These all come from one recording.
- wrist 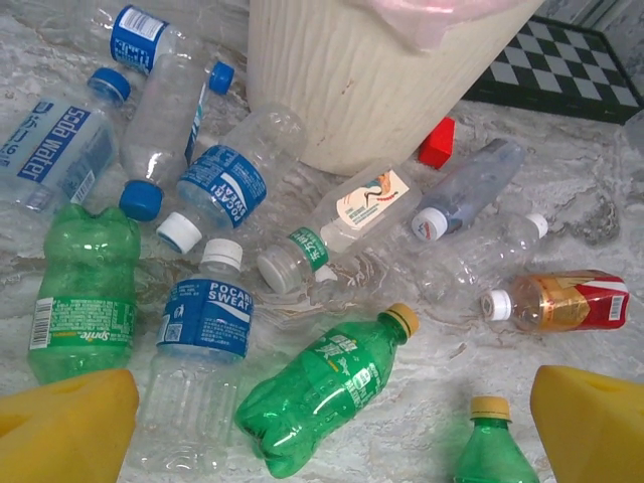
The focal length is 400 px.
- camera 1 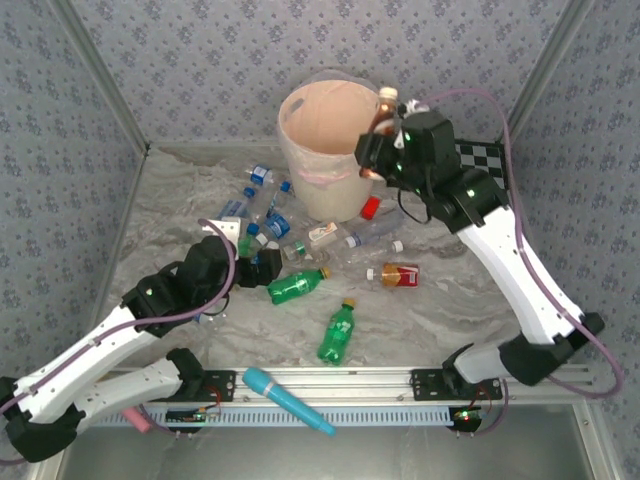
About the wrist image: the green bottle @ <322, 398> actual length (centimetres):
14
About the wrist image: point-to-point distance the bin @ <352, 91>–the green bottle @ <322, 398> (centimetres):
24
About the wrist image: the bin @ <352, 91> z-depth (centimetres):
32
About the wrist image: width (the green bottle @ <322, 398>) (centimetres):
6
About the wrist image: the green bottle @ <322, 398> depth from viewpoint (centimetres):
27
